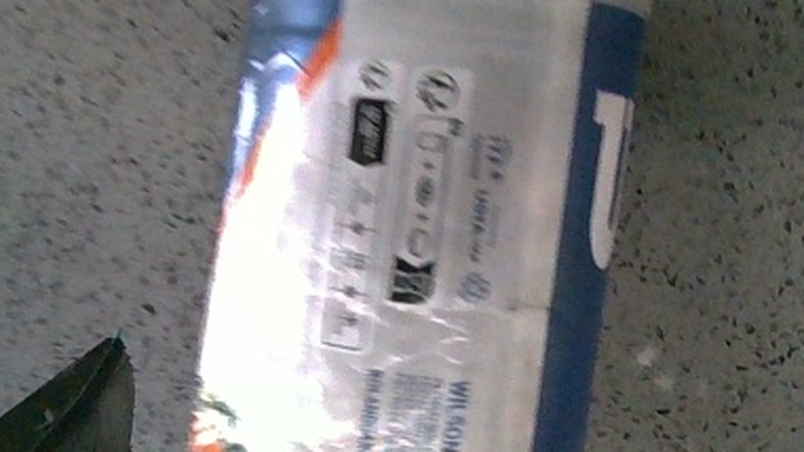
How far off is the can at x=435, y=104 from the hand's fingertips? 4.1 cm
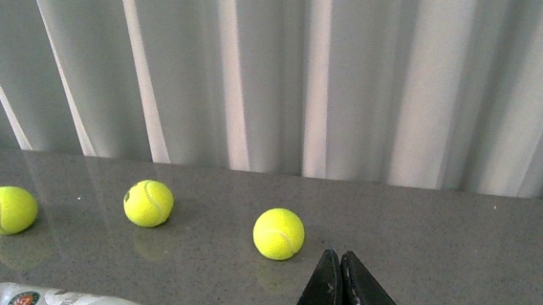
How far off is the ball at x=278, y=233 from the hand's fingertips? 38.7 cm
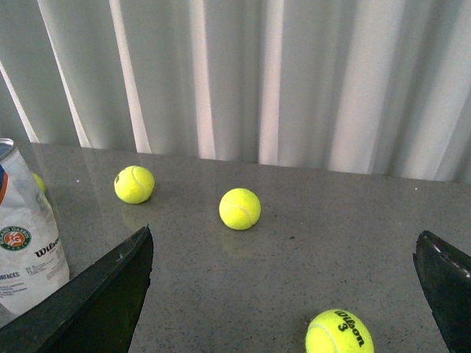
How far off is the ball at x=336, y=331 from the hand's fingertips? 24.8 cm
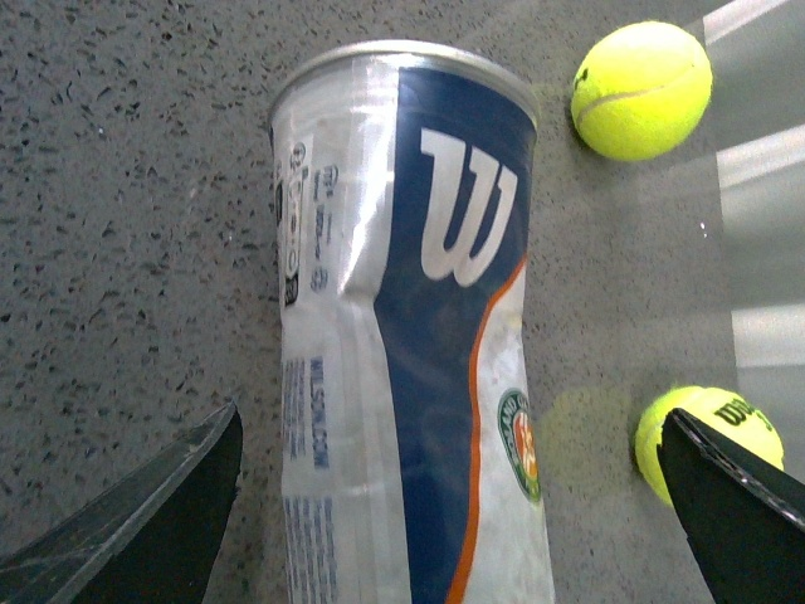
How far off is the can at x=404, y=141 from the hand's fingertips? 5.5 cm
